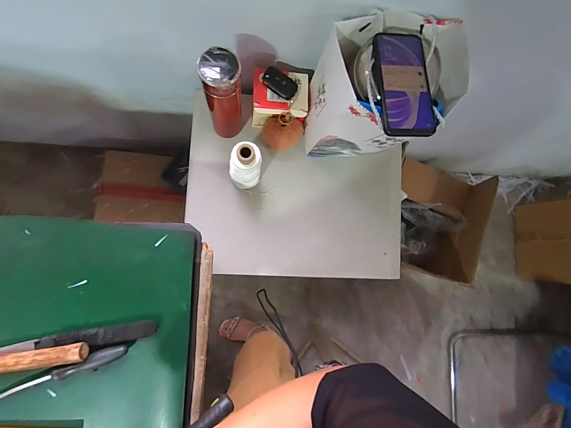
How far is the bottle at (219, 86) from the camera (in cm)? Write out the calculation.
Edge pixels: (218, 46), (221, 136)
Physical span ≈ 16.6 cm
Span in pixels = √((221 - 218)² + (136 - 46)²) = 90 px
Focal length ≈ 290 px
Distance = focal length × physical span / span in pixels = 290 × 16.6 / 90 = 53.5 cm
